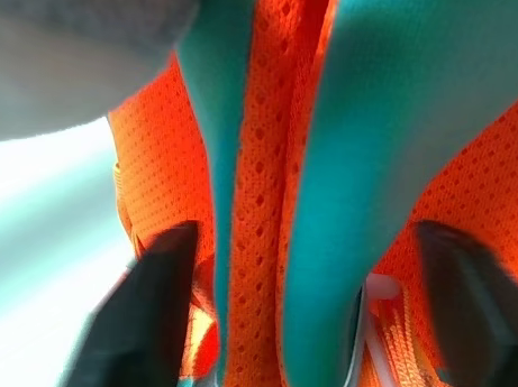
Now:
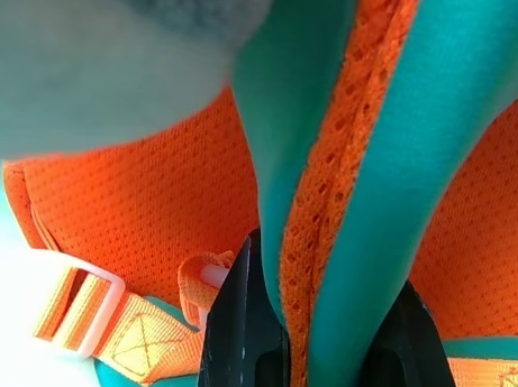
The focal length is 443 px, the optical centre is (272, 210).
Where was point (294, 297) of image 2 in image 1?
moved
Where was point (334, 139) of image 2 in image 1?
moved
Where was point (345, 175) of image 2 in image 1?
moved
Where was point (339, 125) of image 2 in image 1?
moved
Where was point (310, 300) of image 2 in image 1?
moved
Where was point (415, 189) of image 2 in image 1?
moved
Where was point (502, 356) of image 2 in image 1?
out of view
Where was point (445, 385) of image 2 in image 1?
on the gripper
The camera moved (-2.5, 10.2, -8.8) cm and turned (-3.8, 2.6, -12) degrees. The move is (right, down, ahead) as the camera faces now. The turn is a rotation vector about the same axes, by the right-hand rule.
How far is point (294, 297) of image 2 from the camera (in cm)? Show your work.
Same point in image 1: it moved, so can't triangulate
Estimated depth ≈ 8.0 cm
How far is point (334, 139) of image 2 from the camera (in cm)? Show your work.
Same point in image 1: it moved, so can't triangulate
Estimated depth ≈ 6.8 cm
